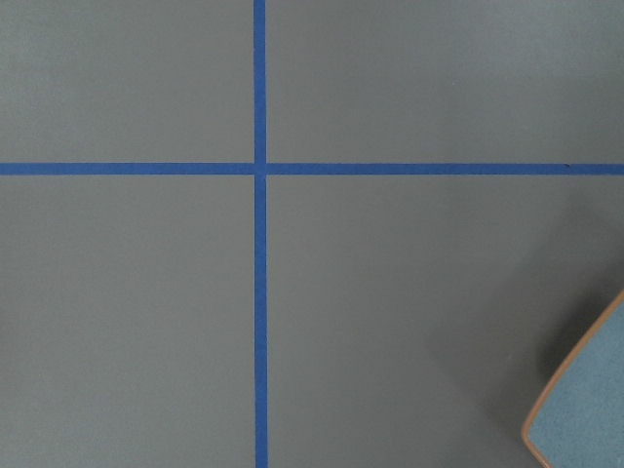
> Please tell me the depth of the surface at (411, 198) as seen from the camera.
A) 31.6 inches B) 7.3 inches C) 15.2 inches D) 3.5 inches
C
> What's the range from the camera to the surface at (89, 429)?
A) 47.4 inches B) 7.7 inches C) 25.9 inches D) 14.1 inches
D
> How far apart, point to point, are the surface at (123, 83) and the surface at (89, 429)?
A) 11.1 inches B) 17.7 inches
A
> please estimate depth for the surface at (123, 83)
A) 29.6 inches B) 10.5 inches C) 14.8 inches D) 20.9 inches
C
